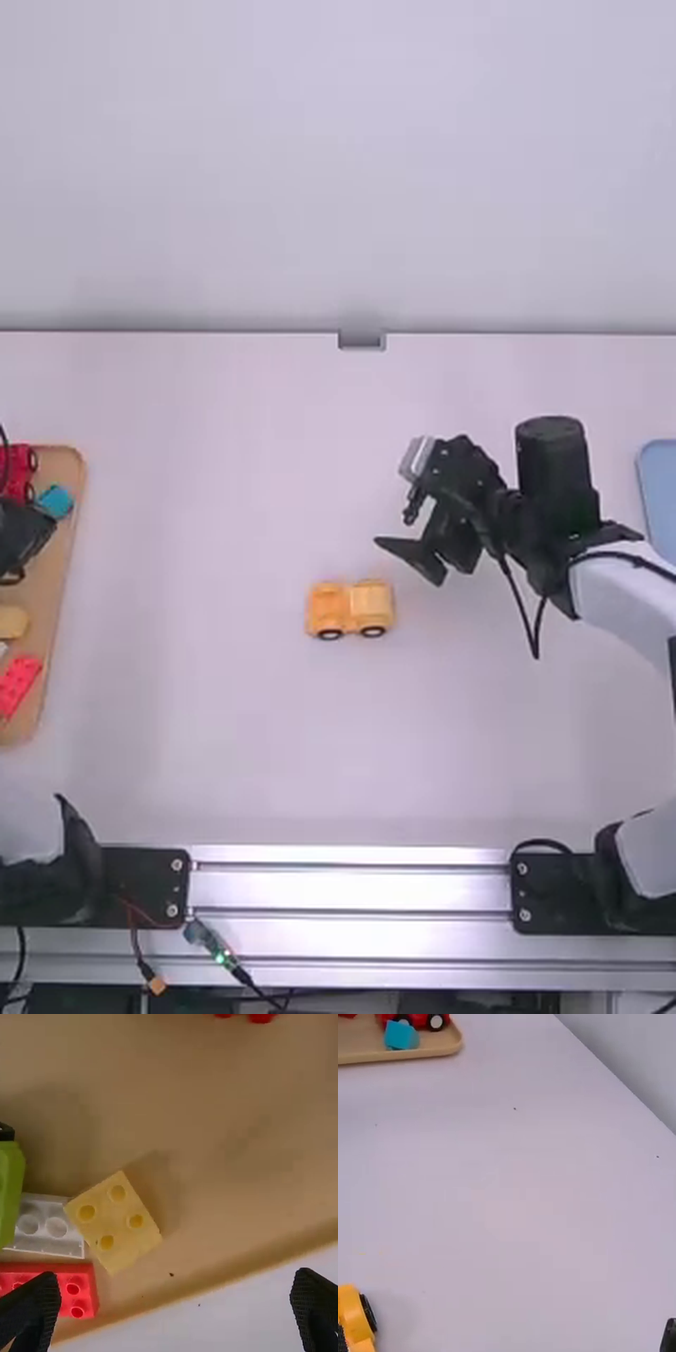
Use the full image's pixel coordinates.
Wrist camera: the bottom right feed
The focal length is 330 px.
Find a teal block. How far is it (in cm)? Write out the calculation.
Position in the image: (402, 1036)
Edge pixels: (384, 1035), (419, 1033)
Span in the image = √((419 - 384)² + (1035 - 1033)²) = 35 px
Physical span ≈ 4.2 cm
Depth = focal length × physical span / span in the image = 330 × 4.2 / 35 = 39.6 cm
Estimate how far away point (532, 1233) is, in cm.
28.8
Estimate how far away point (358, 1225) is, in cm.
26.8
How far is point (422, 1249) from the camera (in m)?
0.27
